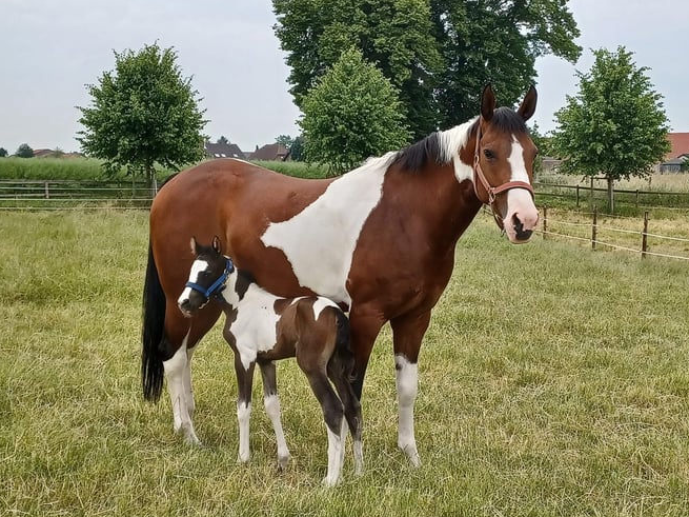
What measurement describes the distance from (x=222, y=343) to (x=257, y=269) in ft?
8.04

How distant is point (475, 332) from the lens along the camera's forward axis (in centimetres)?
618

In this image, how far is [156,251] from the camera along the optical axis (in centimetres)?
402

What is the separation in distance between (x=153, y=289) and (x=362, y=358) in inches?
70.4

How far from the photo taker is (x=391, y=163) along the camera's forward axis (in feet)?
11.3

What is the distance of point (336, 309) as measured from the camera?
310cm

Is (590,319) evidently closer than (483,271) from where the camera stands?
Yes

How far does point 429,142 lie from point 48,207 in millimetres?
19301

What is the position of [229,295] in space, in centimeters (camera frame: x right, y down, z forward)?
(-64, 21, 336)

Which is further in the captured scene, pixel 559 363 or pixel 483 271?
pixel 483 271

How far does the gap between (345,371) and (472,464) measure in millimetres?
894

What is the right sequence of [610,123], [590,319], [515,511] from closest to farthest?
[515,511], [590,319], [610,123]

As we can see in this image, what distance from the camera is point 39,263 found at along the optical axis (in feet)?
27.6

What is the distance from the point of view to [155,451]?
3.35m

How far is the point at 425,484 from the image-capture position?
300 cm

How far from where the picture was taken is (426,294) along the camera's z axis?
127 inches

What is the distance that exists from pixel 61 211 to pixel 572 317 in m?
15.9

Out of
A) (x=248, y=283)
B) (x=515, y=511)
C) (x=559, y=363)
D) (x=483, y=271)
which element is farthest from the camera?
(x=483, y=271)

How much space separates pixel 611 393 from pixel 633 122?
747 inches

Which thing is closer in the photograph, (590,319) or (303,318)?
(303,318)

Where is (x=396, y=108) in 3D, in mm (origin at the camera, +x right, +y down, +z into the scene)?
(2099, -6062, 24086)

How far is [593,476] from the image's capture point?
10.3 ft

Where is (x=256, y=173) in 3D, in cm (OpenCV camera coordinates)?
(-58, -56, 393)
